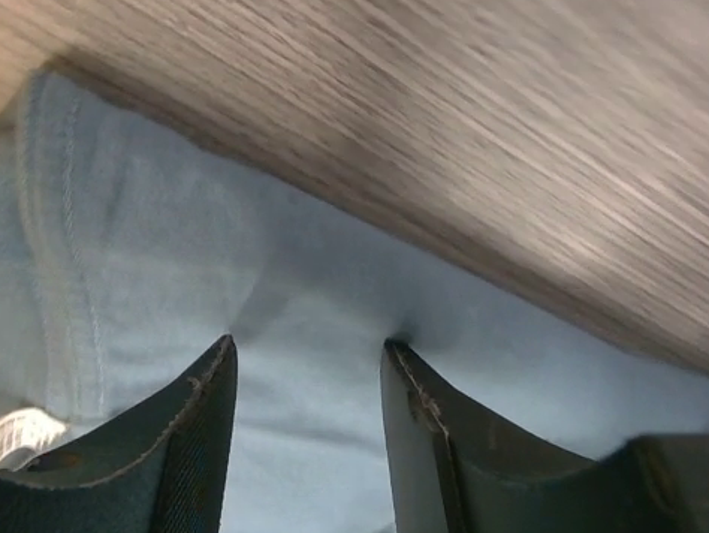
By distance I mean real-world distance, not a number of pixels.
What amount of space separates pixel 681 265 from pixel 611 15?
0.068 meters

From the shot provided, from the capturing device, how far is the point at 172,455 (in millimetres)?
77

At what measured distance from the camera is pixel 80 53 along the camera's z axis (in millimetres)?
121

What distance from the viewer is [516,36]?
119mm

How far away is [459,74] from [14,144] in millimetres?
101

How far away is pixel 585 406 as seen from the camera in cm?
18.0

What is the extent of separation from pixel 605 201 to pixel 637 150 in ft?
0.044

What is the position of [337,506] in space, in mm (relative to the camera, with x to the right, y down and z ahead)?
(-6, 87, 210)

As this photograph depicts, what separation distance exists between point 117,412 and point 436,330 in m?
0.103

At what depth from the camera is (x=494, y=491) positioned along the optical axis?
5.6 centimetres

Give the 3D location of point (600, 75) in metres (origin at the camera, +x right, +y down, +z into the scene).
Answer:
(0.050, -0.039, 0.123)

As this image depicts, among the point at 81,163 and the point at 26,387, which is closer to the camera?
the point at 81,163

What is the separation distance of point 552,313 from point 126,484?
0.129 meters

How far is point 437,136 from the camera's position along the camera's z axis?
0.132 metres

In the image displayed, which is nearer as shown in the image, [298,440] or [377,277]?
[377,277]

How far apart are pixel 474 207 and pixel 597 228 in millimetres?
31

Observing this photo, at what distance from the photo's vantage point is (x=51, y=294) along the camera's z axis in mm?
156

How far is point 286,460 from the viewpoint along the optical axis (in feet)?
0.640

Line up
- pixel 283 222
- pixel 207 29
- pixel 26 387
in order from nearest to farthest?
pixel 207 29, pixel 283 222, pixel 26 387

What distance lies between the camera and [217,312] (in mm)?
160

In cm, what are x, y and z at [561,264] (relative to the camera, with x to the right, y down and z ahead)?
(5.2, 0.0, 15.1)

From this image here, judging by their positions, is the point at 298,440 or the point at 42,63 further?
the point at 298,440

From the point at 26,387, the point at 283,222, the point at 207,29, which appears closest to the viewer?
the point at 207,29
